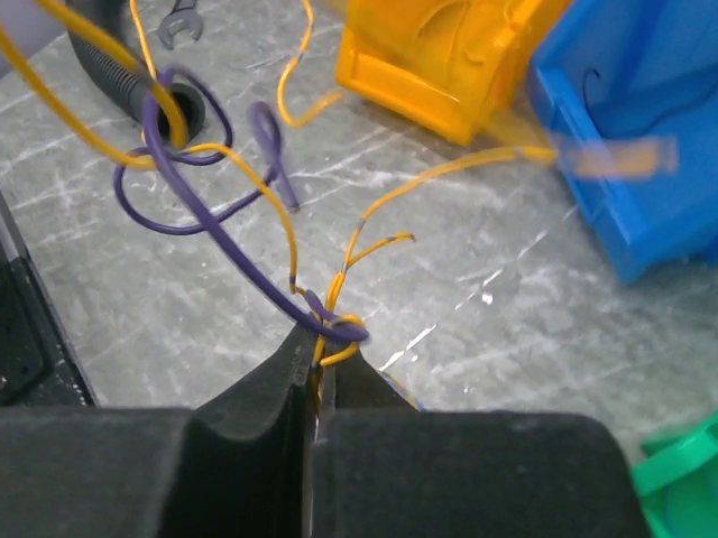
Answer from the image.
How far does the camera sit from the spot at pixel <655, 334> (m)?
Approximately 0.292 m.
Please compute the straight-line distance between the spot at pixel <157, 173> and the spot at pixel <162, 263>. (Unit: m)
I'd say 0.088 m.
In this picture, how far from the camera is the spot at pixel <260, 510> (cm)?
5.4 cm, roughly.
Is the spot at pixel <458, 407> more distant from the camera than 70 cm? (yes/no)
no
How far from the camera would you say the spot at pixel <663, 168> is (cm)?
Maybe 32.6 cm.
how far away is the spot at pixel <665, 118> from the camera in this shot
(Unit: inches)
The spot at pixel <665, 118> sits about 13.4 in away.
